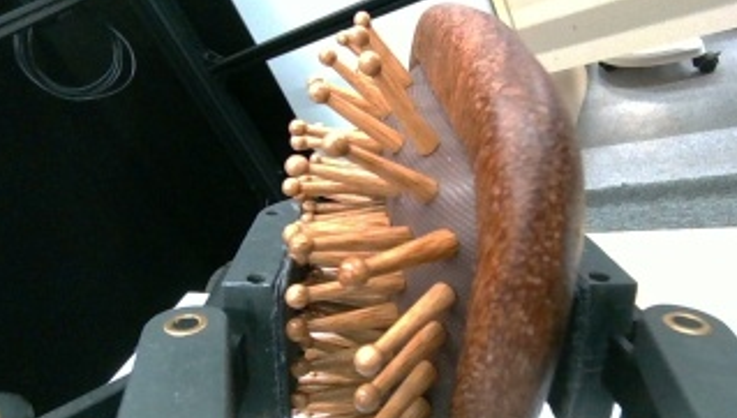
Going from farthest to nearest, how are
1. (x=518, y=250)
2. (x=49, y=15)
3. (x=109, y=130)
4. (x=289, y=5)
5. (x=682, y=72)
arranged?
(x=682, y=72) > (x=289, y=5) > (x=109, y=130) > (x=49, y=15) > (x=518, y=250)

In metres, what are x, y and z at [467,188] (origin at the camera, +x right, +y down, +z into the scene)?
(0.016, -0.003, 0.079)

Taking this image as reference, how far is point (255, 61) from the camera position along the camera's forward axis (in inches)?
49.41

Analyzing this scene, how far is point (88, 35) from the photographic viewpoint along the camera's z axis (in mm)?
1264

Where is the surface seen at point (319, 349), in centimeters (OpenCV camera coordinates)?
(-0.8, 2.4, 8.6)

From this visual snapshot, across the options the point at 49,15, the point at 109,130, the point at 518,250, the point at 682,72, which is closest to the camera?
the point at 518,250

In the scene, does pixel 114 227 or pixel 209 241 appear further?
pixel 209 241

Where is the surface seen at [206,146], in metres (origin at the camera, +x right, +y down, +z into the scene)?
(-0.483, -0.187, 1.496)

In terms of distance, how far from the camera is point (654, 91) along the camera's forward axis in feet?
5.140

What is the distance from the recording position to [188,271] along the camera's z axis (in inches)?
57.77

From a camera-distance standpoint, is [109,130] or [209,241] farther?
[209,241]

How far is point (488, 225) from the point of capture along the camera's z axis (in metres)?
0.065

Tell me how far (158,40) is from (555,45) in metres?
1.018

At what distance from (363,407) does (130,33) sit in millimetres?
1475

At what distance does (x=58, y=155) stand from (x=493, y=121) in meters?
1.385

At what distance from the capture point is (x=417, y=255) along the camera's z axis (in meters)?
0.079

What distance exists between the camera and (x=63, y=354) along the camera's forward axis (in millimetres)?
1208

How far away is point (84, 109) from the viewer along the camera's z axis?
125.6 centimetres

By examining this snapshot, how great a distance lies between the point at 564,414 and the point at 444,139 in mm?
51

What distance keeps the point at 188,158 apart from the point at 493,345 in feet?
4.918

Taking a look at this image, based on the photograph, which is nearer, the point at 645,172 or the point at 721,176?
the point at 721,176

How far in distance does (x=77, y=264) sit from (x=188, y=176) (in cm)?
37.6

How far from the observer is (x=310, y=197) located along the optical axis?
99mm
